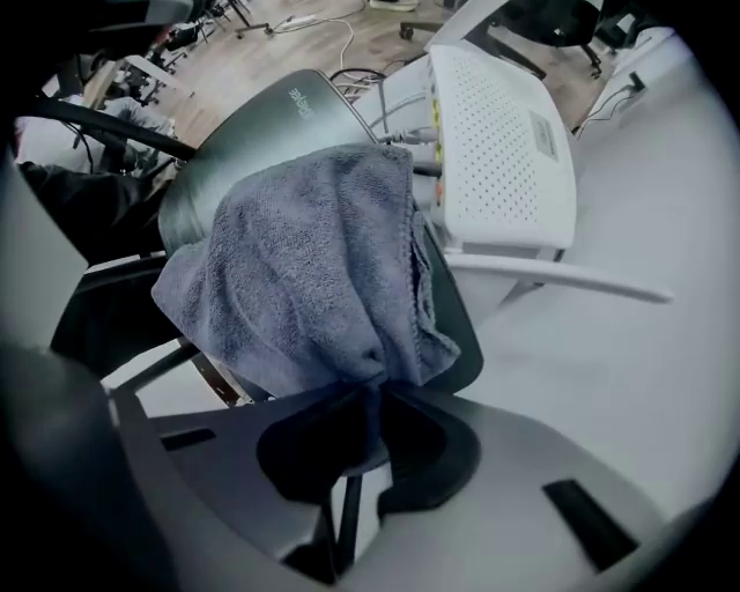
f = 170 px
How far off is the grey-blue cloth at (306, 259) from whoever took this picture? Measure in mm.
88 millimetres

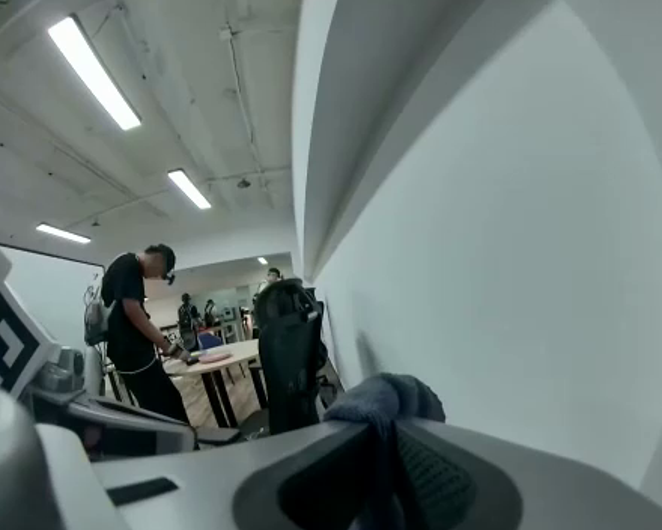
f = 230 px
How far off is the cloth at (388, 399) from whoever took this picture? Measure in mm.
94 millimetres

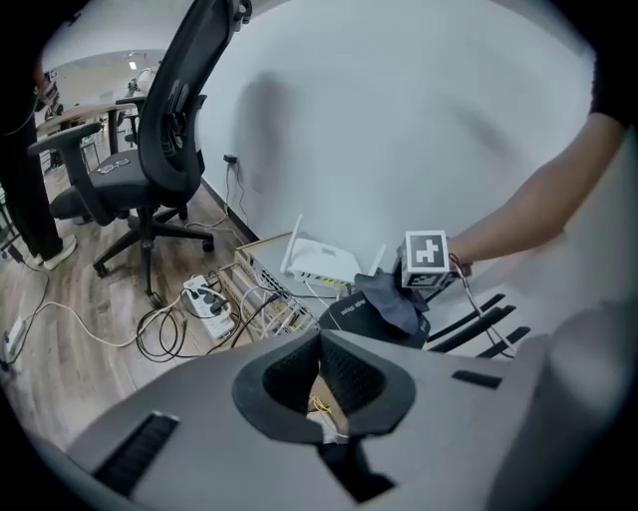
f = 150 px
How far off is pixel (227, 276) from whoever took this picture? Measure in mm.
435 millimetres

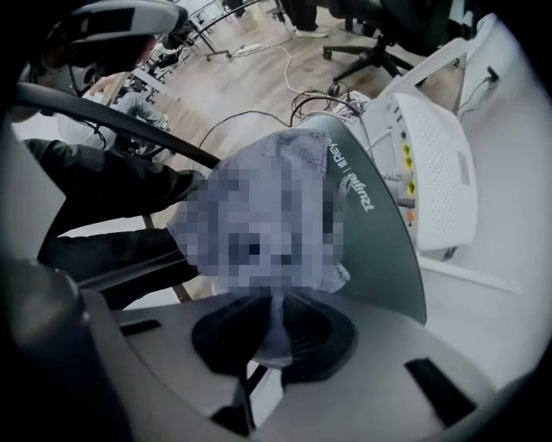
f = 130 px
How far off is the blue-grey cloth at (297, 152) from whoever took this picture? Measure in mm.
99 millimetres

